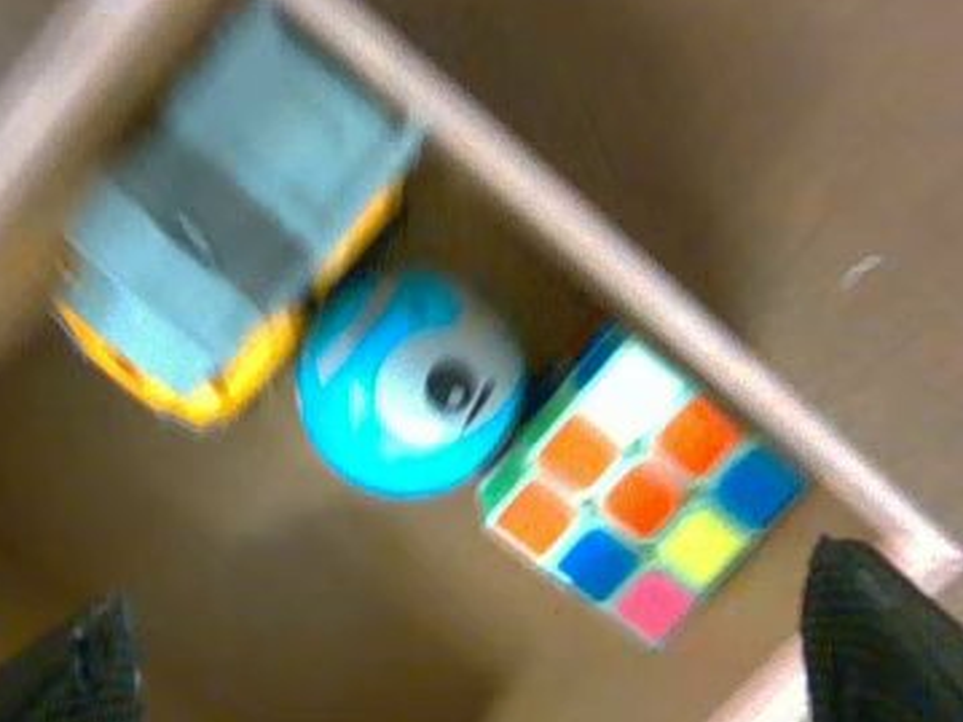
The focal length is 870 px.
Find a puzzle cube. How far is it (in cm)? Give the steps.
Pixel: (637, 489)
Edges: (539, 411), (731, 571)
Span in pixels = sqrt((731 - 539)**2 + (571 - 411)**2) = 250 px
Actual span ~ 6.1 cm
Distance = focal length * actual span / span in pixels = 870 * 6.1 / 250 = 21.2 cm
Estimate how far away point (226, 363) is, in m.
0.20
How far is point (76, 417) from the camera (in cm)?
27.5
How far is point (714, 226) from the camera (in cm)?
26.1
